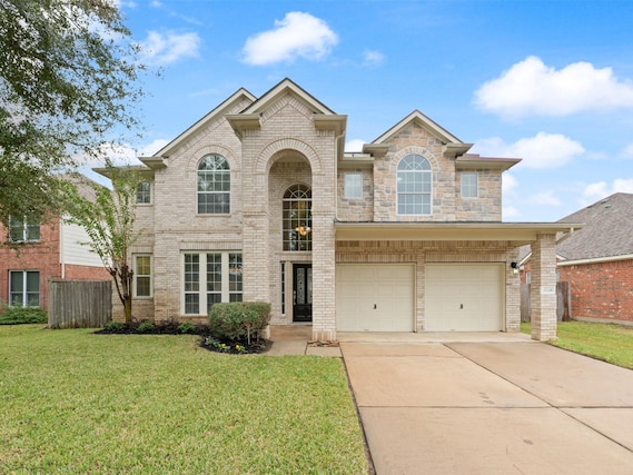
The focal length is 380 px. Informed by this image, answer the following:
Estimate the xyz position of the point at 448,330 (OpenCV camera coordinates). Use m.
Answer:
(4.13, 2.91, 11.83)

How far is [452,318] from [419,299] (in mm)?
1220

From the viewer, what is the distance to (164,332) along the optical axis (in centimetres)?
1139

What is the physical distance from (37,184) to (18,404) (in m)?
5.80

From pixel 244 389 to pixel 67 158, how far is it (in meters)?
7.43

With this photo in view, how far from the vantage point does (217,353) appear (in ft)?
27.8

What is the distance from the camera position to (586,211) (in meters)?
22.6

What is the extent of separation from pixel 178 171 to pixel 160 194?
93 cm

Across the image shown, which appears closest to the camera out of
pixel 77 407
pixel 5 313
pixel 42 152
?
pixel 77 407

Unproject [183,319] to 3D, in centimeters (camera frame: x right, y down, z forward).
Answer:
(-430, 265, 1230)

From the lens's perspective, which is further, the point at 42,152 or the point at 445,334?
the point at 445,334

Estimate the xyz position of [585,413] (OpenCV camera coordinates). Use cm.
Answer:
(357, 233, 501)

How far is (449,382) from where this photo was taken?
641cm

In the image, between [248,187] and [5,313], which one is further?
[5,313]

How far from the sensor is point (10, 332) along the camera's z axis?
41.0ft

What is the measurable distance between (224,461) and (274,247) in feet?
30.4

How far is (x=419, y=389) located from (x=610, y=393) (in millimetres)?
2917

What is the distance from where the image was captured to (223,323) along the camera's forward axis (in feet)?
29.1

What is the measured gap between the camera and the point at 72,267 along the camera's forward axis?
16597 mm

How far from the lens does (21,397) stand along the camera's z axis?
5.43m

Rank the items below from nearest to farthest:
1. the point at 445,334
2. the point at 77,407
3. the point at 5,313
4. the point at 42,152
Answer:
the point at 77,407, the point at 42,152, the point at 445,334, the point at 5,313

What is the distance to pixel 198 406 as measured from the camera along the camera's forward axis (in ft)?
16.4

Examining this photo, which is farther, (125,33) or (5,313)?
(5,313)
